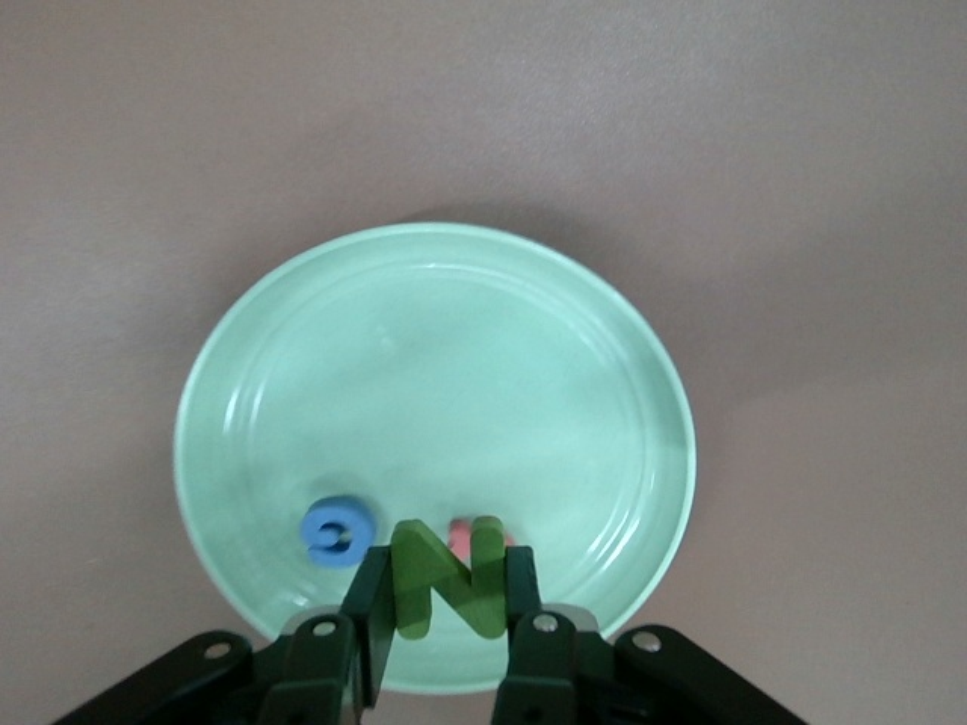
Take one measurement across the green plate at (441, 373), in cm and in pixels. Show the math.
True size ≈ 19.0 cm
Opposite edges: (175, 431), (690, 427)
Apparent size = √((690 - 175)² + (431 - 427)²) = 515 px
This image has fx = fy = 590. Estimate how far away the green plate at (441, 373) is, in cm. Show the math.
Distance from the camera = focal length × true size / apparent size = 590 × 19.0 / 515 = 21.8 cm
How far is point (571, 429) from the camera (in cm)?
24.0
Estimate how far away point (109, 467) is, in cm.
25.1
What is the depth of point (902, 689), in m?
0.285
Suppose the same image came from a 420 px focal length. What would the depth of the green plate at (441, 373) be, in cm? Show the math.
Distance from the camera = focal length × true size / apparent size = 420 × 19.0 / 515 = 15.5 cm
